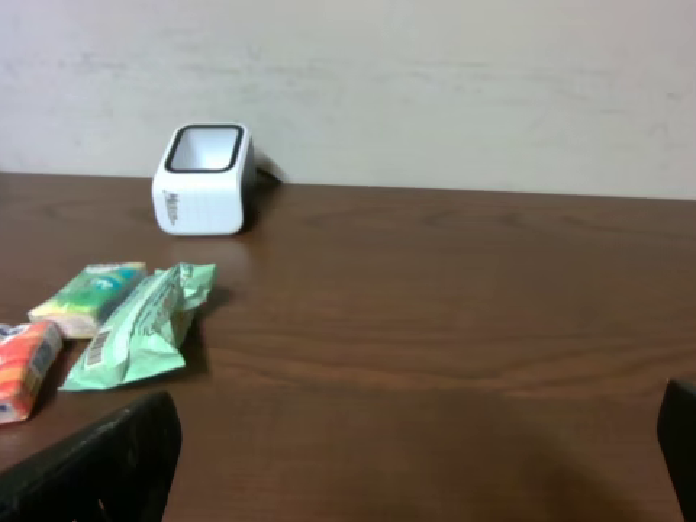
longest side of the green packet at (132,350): 10.6 cm
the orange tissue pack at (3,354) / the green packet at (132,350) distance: 8.1 cm
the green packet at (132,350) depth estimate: 29.8 cm
